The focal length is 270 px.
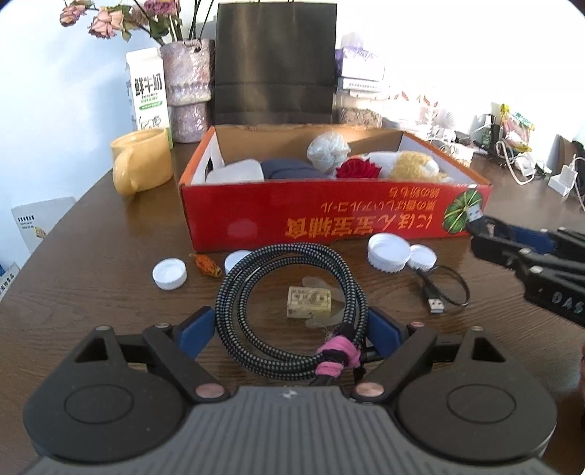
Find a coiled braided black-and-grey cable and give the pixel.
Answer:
[289, 310]

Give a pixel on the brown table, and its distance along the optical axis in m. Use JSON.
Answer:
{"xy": [91, 292], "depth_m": 0.200}

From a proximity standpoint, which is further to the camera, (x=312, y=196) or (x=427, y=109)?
(x=427, y=109)

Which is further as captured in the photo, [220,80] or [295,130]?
[220,80]

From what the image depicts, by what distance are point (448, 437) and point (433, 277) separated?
0.219 metres

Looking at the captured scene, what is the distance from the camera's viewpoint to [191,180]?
0.747ft

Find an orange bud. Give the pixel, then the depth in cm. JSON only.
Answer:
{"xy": [206, 263], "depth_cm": 22.4}

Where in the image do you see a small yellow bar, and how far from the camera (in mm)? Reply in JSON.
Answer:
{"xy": [309, 303], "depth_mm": 190}

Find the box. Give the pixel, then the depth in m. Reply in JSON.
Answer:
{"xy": [329, 215], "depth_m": 0.240}

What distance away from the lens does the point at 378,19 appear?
496 mm

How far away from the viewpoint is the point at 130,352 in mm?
81

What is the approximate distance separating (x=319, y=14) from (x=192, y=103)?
337mm

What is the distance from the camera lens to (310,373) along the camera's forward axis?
0.114 m

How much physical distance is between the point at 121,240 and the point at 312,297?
0.723ft

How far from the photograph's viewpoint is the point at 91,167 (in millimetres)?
662

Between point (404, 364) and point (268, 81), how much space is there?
58.3cm

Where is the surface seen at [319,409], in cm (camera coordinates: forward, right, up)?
(5.3, 0.7, -3.7)

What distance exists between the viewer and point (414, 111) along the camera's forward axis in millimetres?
615

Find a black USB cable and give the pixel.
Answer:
(444, 288)

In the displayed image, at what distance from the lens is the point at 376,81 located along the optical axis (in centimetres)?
49.2

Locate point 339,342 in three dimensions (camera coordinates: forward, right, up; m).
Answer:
(0.115, 0.022, -0.044)

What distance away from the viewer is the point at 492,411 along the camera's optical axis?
4.1cm
